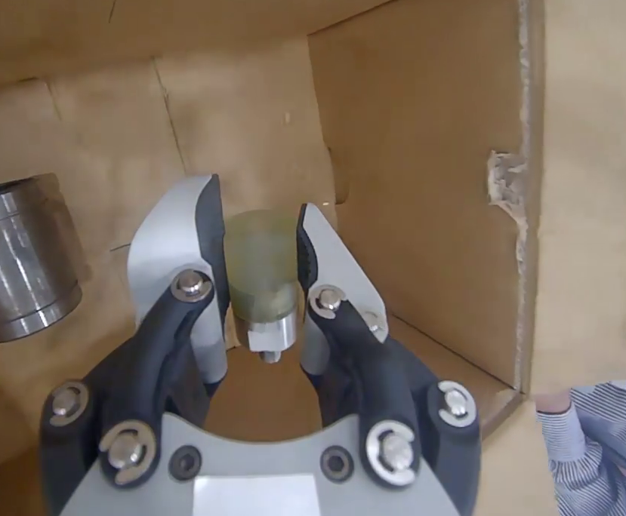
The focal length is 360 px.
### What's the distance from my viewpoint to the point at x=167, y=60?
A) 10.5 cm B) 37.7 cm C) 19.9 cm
C

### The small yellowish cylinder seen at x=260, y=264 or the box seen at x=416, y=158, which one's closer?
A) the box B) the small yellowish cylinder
B

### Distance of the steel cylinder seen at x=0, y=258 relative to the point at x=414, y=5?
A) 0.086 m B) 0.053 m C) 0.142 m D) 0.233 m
D

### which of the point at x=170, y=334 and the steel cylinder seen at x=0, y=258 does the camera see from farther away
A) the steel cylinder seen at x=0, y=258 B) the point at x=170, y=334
A

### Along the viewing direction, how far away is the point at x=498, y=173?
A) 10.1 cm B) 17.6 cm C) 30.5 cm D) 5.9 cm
B

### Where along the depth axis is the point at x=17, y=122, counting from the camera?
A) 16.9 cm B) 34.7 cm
A

